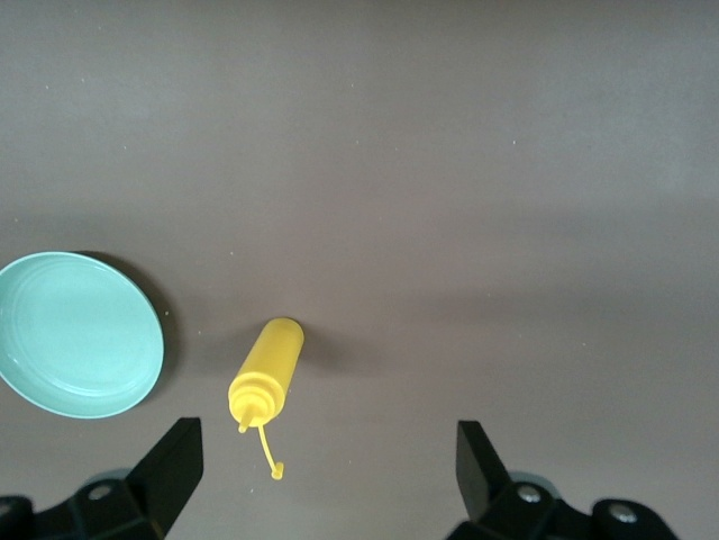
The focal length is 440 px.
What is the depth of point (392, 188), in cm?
45.3
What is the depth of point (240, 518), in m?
0.57
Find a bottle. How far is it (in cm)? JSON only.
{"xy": [261, 385], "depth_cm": 36.4}
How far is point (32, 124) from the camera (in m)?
0.44
